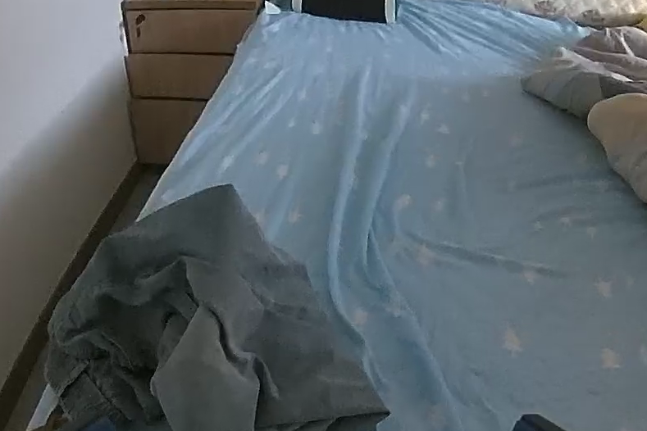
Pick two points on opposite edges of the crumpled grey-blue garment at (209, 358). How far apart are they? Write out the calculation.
Real size ≈ 24.0 cm
Endpoints: (135, 425), (307, 273)
Size in pixels = √((307 - 135)² + (425 - 273)²) = 230 px
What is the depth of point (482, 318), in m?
0.713
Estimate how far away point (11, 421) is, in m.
1.181
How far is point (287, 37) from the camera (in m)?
1.327
